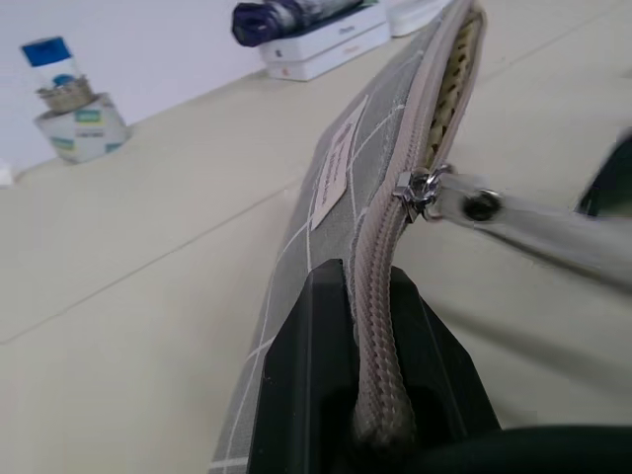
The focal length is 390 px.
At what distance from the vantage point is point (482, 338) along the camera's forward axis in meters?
0.154

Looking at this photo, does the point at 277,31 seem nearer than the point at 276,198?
No

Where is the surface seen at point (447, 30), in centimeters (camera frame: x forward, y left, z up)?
(11.8, -4.0, 6.4)

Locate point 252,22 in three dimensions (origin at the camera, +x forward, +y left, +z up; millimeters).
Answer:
(491, 81, 274)

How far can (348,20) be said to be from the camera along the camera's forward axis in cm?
52.2

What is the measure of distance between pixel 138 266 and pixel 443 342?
0.249 meters

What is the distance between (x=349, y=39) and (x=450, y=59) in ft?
1.537

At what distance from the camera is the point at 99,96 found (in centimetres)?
49.5

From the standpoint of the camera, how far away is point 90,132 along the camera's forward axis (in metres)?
0.478

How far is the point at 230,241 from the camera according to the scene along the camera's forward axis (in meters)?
0.266

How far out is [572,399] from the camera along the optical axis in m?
0.128

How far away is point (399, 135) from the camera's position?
0.100 metres

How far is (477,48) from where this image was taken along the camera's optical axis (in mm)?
119

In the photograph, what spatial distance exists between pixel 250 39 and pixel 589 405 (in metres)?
0.519

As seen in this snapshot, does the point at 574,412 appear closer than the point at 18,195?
Yes

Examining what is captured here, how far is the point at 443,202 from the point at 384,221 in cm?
1.2

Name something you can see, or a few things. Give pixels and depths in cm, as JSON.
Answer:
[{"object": "zip slider", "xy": [420, 191], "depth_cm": 8.0}]

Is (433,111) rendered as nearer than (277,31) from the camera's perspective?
Yes
